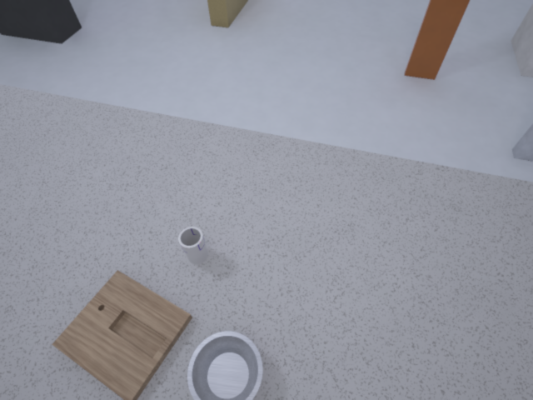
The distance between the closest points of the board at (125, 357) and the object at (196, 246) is 2.4 inches.
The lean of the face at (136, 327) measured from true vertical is 90°.
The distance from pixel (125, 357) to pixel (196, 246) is 5.9 inches.
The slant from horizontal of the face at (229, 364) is 0°.
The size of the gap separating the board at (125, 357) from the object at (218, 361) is 1.5 inches.
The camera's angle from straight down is 37°.
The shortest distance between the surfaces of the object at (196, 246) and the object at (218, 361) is 4.2 inches.
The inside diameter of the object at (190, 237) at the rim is 1.0 inches.
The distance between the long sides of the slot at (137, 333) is 1.0 inches.
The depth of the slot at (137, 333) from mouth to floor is 0.4 inches.
